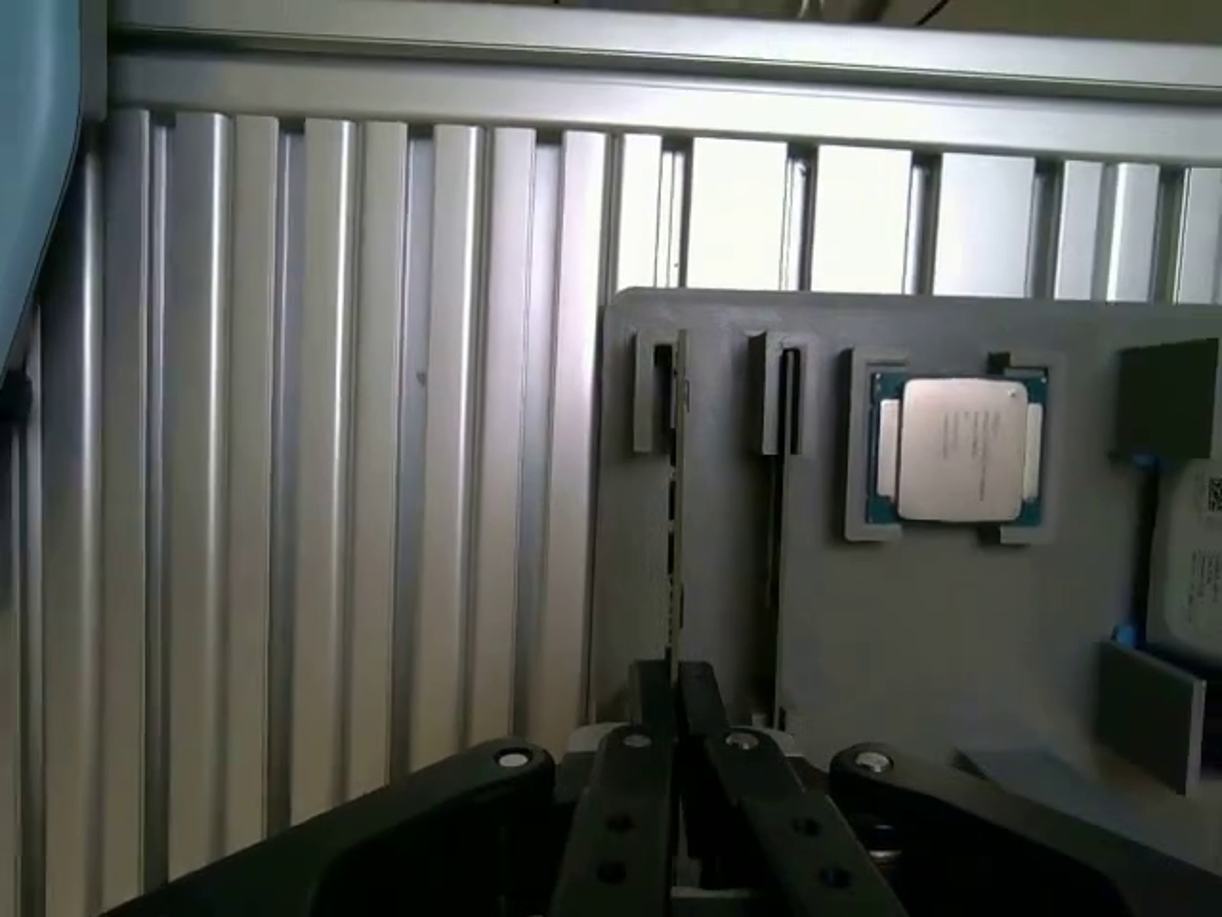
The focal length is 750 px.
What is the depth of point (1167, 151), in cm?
23.7
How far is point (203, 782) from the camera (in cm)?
24.2
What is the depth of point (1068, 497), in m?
0.235
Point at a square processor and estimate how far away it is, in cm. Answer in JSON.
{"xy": [957, 440], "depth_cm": 21.9}
